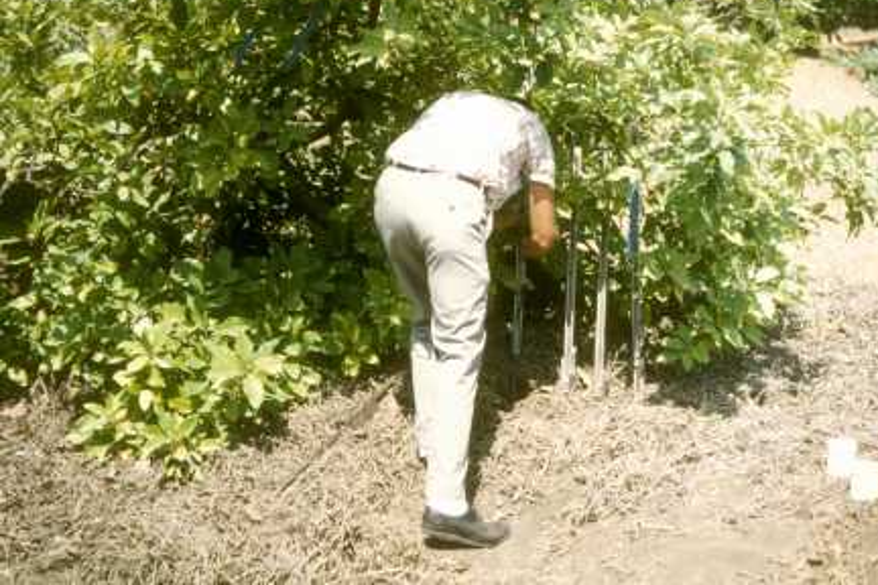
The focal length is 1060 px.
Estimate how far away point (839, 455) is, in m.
3.598
